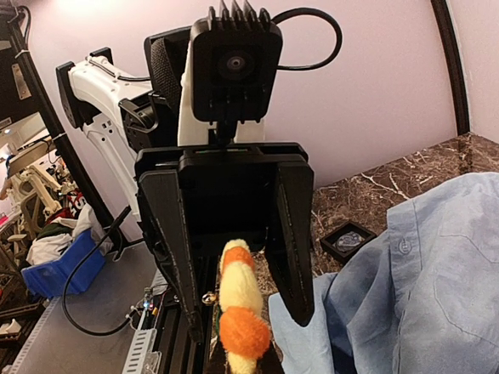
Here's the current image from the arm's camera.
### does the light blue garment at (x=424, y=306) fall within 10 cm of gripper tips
no

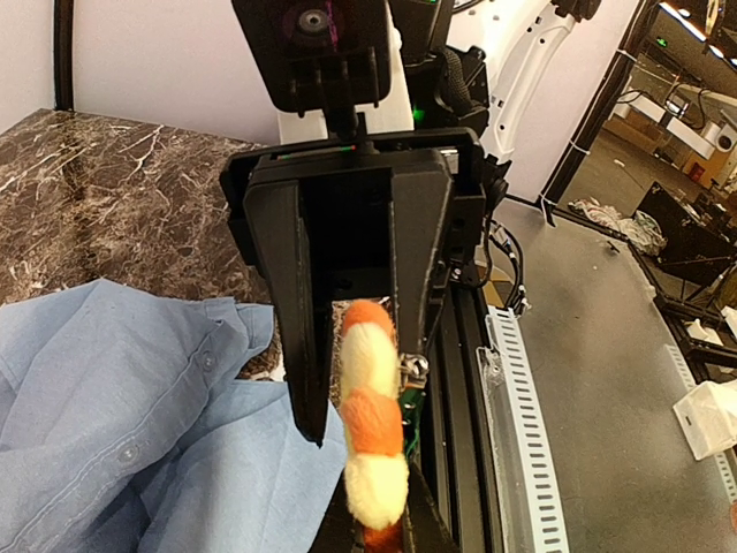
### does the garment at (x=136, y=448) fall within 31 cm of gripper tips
yes

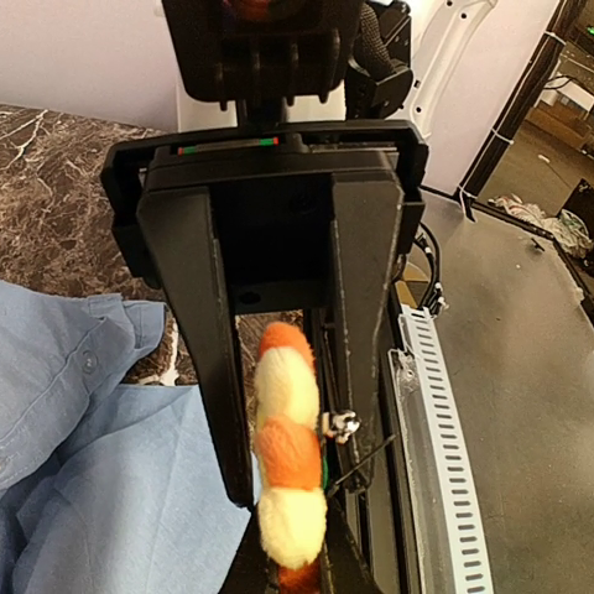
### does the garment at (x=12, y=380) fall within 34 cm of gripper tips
yes

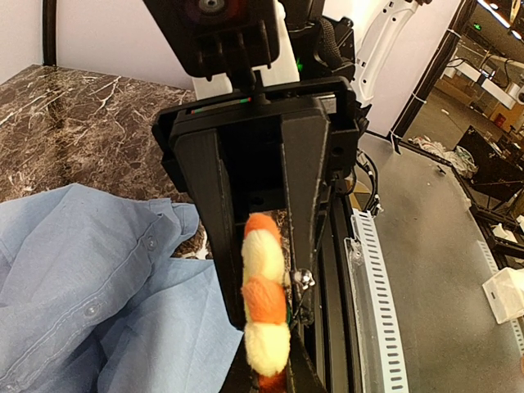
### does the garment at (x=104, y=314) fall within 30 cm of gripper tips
yes

